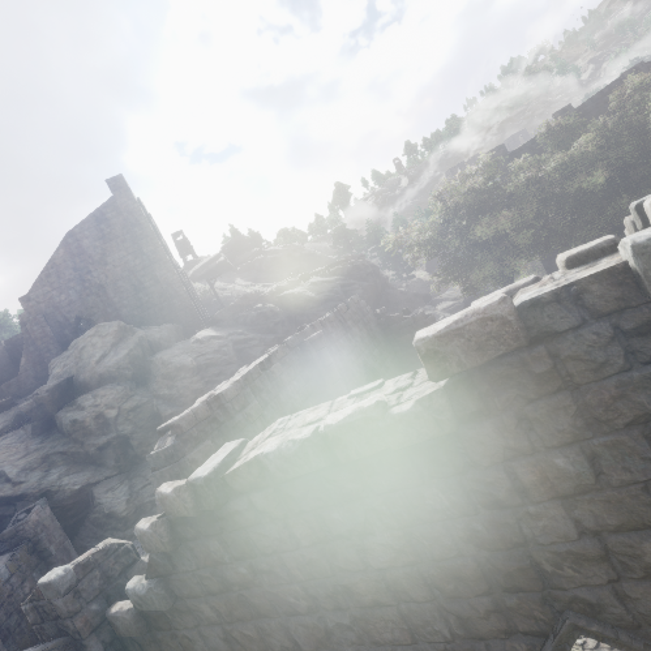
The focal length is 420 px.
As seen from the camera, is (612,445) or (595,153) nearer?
(612,445)

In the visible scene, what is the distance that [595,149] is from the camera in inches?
866

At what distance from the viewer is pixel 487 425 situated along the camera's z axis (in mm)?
3528

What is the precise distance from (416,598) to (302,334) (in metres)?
11.6

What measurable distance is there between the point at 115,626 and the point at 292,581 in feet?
11.5

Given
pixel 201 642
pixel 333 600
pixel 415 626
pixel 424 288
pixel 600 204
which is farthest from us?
pixel 424 288

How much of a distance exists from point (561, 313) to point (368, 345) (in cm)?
1797

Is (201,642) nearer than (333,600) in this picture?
No

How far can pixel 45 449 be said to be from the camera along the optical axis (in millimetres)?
21410

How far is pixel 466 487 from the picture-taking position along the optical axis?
374cm

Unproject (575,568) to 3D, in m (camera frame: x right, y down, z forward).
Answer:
(2.08, 2.02, 3.61)

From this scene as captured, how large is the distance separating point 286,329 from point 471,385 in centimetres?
2555

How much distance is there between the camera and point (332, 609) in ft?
15.4

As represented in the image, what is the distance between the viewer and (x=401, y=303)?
3733 centimetres

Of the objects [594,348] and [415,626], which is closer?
[594,348]

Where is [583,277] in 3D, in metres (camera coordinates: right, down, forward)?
(1.78, -0.33, 2.95)

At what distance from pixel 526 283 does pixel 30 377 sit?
1330 inches

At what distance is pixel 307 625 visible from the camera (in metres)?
4.89

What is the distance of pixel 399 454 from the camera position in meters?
3.87

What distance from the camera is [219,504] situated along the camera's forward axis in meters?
4.65

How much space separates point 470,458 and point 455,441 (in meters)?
0.19

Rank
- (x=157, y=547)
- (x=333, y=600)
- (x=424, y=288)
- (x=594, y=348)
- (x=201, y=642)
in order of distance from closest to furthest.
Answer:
(x=594, y=348)
(x=333, y=600)
(x=157, y=547)
(x=201, y=642)
(x=424, y=288)

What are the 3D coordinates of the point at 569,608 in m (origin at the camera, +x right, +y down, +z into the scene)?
(2.08, 2.43, 3.72)
